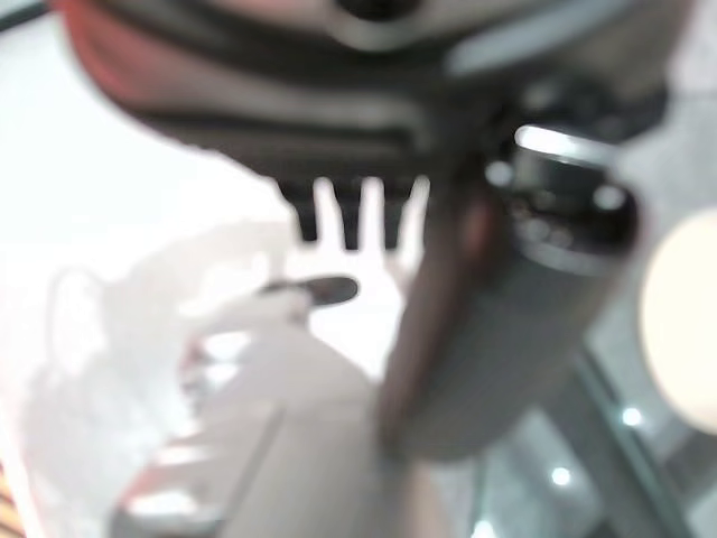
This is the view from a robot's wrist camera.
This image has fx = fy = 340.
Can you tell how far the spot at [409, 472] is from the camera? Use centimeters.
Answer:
About 10.0 cm.
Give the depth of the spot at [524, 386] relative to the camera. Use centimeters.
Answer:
About 6.7 cm.
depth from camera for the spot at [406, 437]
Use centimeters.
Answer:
About 9.3 cm.
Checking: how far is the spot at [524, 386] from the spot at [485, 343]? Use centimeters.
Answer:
About 1.5 cm.
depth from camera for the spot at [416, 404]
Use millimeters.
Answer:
About 81 mm.
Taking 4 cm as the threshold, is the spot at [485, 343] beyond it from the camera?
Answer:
Yes.
